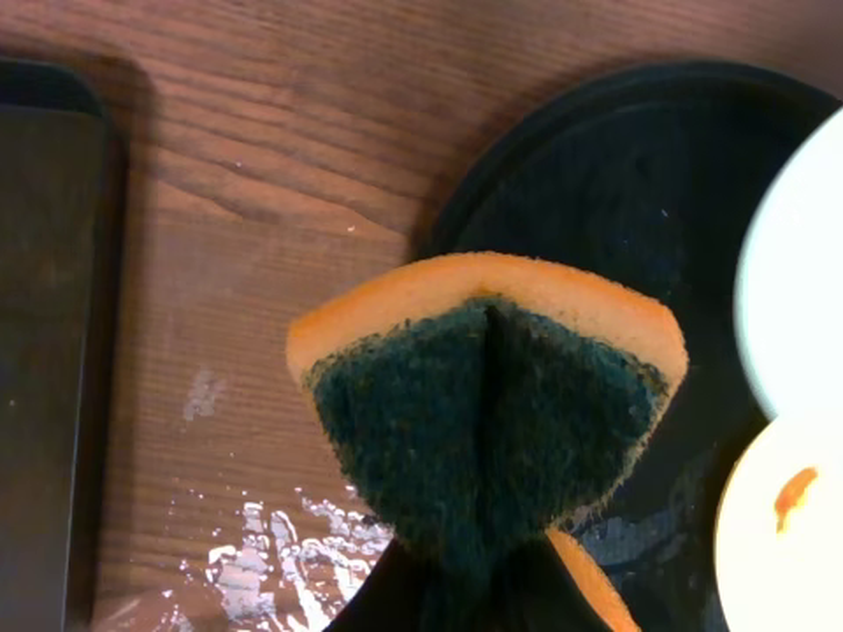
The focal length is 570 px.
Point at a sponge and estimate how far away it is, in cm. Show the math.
Position in the image: (489, 369)
Edge pixels: (438, 259), (569, 515)
Span in pixels = √((569 − 438)² + (515 − 259)²) = 288 px
Real span ≈ 3.6 cm
Depth = focal length × real span ÷ span in pixels = 570 × 3.6 ÷ 288 = 7.1 cm
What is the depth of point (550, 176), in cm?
30.8
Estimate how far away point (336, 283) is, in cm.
28.8
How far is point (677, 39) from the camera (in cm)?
33.0
